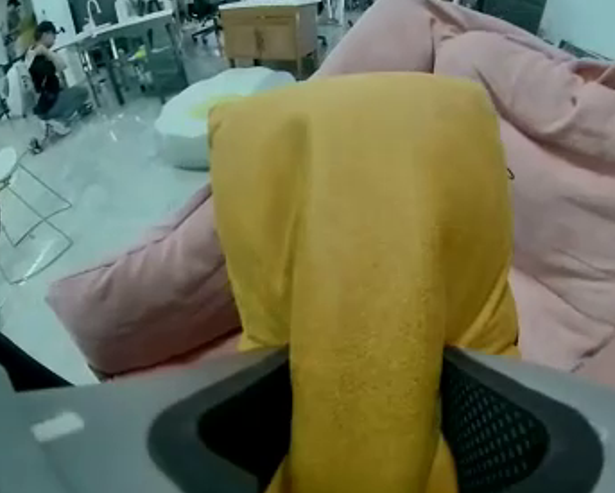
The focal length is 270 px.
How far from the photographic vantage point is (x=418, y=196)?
9.1 cm

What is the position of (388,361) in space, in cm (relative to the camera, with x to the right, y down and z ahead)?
(2.7, 4.2, 9.1)

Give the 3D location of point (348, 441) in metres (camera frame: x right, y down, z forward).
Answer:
(0.013, 0.077, 0.095)

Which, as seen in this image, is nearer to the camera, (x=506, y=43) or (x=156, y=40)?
(x=506, y=43)

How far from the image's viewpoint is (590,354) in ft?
0.552

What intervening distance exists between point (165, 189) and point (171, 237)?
4.035ft

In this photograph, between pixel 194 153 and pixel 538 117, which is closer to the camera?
pixel 538 117

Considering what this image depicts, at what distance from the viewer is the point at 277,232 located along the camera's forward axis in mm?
110

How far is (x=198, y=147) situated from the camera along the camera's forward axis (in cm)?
139.3

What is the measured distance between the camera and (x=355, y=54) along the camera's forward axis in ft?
0.962

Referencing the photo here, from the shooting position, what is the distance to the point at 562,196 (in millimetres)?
172

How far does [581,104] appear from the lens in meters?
0.135

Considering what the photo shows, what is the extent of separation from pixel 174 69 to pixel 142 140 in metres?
1.011

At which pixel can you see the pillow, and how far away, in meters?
(355,235), 0.095 meters

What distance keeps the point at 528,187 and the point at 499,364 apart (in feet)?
0.693

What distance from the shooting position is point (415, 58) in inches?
10.68

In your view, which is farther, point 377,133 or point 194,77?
point 194,77

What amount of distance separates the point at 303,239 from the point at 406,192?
0.137 ft
